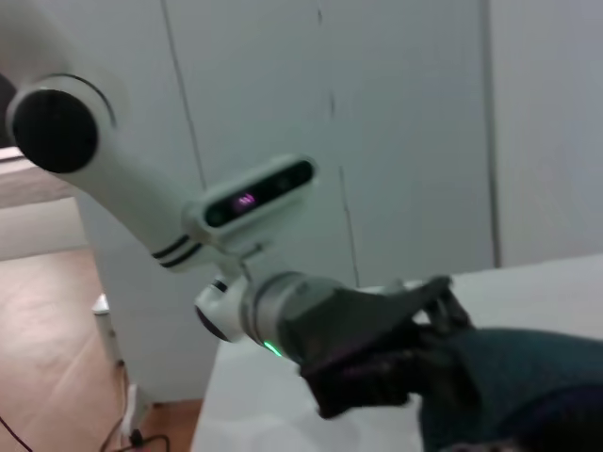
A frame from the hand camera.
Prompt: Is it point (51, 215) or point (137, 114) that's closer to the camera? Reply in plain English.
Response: Point (137, 114) is the nearer one.

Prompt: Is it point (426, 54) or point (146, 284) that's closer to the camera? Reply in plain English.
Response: Point (426, 54) is the nearer one.

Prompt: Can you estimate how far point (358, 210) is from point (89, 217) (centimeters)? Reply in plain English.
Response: approx 71 centimetres

